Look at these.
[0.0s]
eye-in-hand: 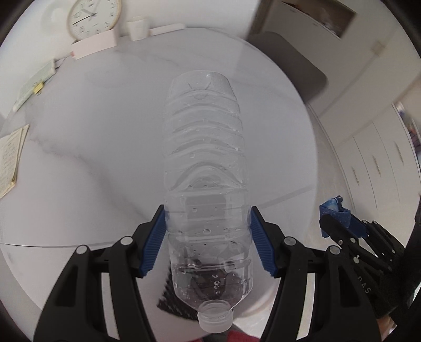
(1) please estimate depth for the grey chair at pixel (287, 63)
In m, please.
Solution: 0.492 m
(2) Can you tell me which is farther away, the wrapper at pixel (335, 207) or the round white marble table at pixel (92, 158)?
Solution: The round white marble table
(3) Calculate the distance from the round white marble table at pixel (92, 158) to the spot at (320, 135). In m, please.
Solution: 1.945 m
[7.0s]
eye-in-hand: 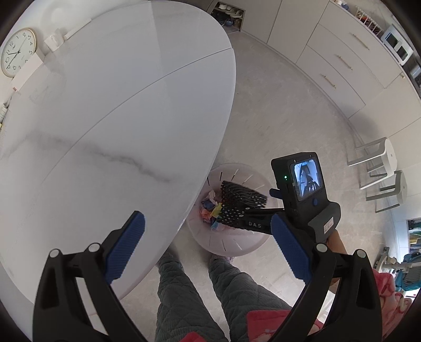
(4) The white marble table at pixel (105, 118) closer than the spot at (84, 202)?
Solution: No
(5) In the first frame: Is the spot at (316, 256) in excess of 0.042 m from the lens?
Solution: Yes
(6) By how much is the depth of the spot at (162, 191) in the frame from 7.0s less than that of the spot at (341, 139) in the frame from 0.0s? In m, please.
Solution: 1.066 m
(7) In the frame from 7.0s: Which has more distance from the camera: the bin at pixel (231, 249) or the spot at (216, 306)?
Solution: The spot at (216, 306)
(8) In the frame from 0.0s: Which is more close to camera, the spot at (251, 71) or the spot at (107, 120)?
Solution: The spot at (107, 120)
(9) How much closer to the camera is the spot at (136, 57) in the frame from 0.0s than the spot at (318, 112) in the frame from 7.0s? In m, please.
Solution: 0.743 m
